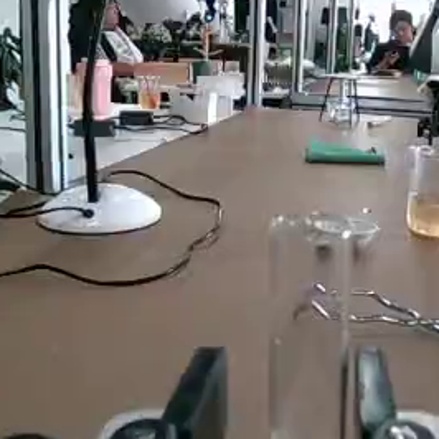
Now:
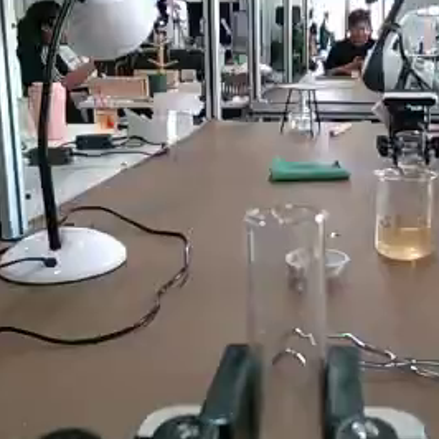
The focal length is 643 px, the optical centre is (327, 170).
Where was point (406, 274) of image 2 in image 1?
[436, 249]
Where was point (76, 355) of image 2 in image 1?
[107, 294]
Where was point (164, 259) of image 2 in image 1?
[196, 220]
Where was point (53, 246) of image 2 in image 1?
[91, 199]
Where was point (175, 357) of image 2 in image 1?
[202, 302]
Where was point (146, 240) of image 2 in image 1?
[180, 203]
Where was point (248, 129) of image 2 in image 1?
[287, 115]
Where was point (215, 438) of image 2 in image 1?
on the gripper
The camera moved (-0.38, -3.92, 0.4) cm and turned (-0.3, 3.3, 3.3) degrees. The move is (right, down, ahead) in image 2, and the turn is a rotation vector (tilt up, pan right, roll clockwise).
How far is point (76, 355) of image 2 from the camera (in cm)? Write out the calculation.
Match in image 1: (107, 294)
Lens distortion: small
Corrected for the turn = (107, 294) rotated by (0.3, -3.3, -3.3) degrees = (73, 307)
Disparity in y = 307 - 355 = -48 px
Pixels from centre = 307 - 170 = 137 px
Depth = (focal length * move down - pixels from centre * move ahead) / disparity = (643 * (-3.92) - 137 * 0.4) / (-48) = (-2520.56 - 54.8) / (-48) = -2575.36 / (-48) = 53.7 cm
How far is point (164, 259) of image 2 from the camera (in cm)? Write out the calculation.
Match in image 1: (196, 220)
Lens distortion: small
Corrected for the turn = (196, 220) rotated by (0.3, -3.3, -3.3) degrees = (160, 226)
Disparity in y = 226 - 259 = -33 px
Pixels from centre = 226 - 170 = 56 px
Depth = (focal length * move down - pixels from centre * move ahead) / disparity = (643 * (-3.92) - 56 * 0.4) / (-33) = (-2520.56 - 22.4) / (-33) = -2542.96 / (-33) = 77.1 cm
